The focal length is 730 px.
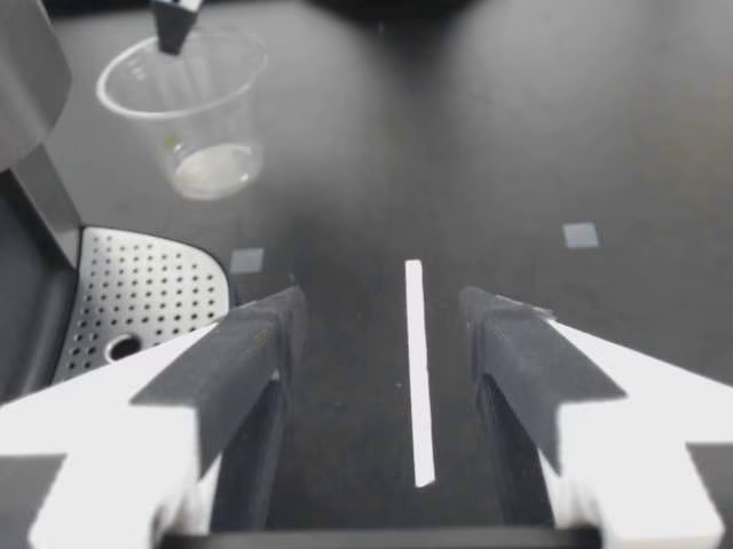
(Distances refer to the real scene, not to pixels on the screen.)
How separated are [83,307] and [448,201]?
0.231 metres

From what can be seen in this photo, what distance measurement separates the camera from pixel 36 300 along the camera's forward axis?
0.399 meters

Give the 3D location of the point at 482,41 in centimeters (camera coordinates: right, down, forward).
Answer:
(7.3, -18.1, 57.4)

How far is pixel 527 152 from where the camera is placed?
19.60 inches

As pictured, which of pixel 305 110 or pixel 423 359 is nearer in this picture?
pixel 423 359

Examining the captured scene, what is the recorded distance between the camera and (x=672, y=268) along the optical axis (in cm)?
43.1

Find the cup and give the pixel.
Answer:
[188,111]

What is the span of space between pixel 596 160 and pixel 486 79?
11.3cm

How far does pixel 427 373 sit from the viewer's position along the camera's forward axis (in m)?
0.402

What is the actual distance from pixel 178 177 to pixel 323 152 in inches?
3.97

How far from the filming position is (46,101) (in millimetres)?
251

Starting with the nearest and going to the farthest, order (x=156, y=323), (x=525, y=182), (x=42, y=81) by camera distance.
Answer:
(x=42, y=81) → (x=156, y=323) → (x=525, y=182)

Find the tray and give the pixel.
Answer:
(138, 301)

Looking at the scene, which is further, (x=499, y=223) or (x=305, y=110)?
(x=305, y=110)

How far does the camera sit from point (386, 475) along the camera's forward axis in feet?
1.210

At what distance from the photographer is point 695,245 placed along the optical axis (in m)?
0.440

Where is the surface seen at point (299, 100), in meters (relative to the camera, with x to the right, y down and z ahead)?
(-0.068, -0.129, 0.550)

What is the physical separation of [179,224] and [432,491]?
0.806 ft

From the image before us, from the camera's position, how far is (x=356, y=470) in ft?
1.218
